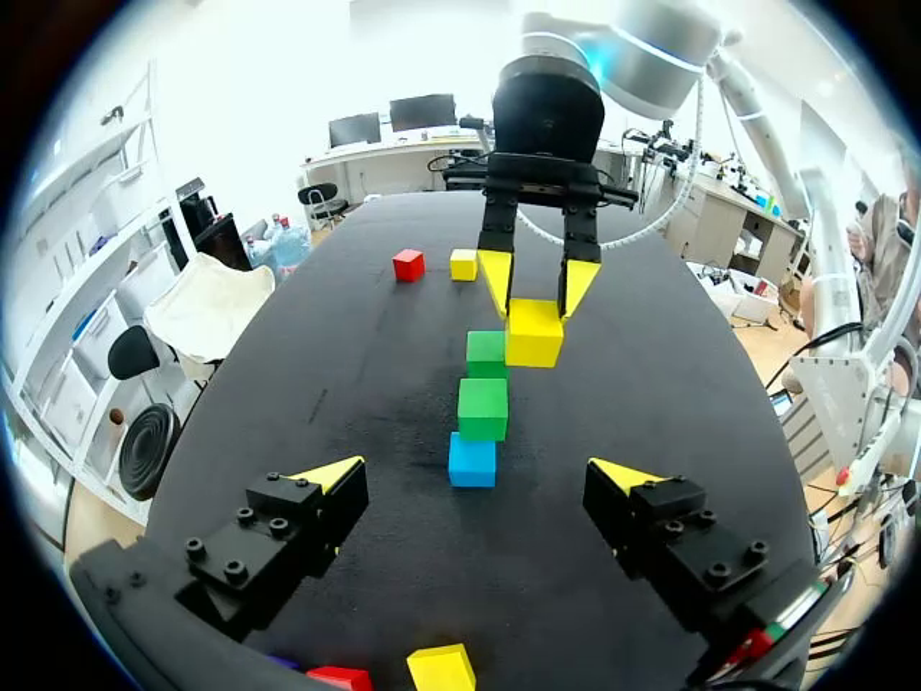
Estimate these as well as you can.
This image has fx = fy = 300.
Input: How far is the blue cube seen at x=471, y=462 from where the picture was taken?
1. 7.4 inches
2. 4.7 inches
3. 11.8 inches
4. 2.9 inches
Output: 1
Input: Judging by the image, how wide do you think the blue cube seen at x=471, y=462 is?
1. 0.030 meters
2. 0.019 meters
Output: 1
